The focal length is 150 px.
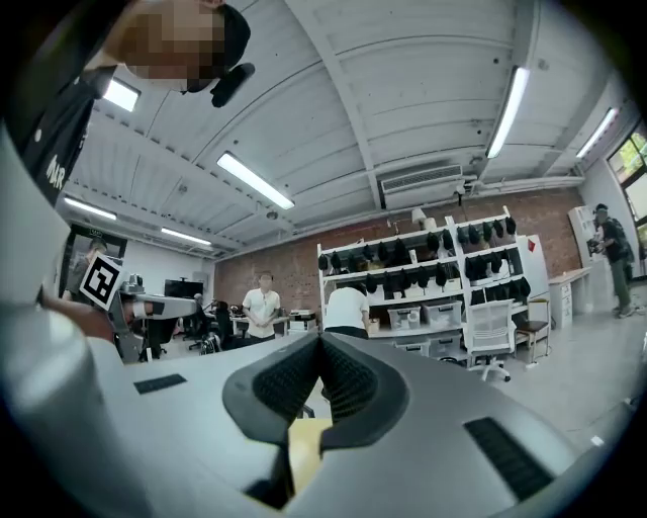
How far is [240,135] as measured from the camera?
1395 millimetres

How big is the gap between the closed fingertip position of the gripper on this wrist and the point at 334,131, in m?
2.111

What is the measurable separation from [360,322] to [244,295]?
3949 millimetres

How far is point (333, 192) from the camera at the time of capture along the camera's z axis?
8.781ft

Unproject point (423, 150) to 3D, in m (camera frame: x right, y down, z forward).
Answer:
(1.469, -1.559, 1.703)

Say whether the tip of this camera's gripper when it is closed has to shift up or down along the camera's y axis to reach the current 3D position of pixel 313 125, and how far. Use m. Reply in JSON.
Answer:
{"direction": "up", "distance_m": 1.566}

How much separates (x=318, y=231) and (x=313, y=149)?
6.022ft

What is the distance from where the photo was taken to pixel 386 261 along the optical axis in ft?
7.002

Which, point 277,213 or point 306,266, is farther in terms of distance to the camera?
point 306,266

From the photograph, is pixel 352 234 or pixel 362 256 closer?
pixel 362 256

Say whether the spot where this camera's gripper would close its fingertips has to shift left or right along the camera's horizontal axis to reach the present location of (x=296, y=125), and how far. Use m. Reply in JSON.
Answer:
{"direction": "left", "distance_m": 0.279}

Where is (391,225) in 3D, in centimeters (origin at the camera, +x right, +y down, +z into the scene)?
(130.9, -60.9, 267.7)

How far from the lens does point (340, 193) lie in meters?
2.703

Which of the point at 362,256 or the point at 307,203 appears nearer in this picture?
the point at 362,256

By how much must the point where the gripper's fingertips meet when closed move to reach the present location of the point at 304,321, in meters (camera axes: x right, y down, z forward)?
(-0.305, 1.118, 2.572)

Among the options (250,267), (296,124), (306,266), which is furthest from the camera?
(250,267)

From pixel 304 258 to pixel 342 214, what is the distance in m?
1.336

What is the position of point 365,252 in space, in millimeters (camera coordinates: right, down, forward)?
(631, -76, 2154)

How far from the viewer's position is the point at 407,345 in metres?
1.638

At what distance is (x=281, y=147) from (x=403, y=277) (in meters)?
2.356

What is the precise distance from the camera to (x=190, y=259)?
13.767 feet

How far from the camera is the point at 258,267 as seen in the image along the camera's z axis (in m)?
4.125

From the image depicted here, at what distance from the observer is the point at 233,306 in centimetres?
404.6

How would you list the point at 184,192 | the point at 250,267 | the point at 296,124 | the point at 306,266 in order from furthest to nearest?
the point at 250,267 > the point at 306,266 > the point at 184,192 > the point at 296,124

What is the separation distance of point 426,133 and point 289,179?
6.882ft

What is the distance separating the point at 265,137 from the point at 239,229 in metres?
2.758

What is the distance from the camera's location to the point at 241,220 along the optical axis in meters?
3.248
